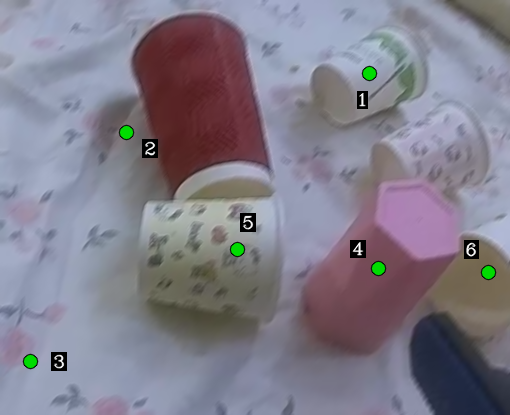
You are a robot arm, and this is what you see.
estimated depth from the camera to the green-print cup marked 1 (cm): 35.6
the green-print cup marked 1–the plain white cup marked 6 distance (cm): 17.3
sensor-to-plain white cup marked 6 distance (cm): 27.1
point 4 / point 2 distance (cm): 19.8
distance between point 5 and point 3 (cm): 12.2
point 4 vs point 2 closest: point 4
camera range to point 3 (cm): 22.5
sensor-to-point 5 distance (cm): 23.5
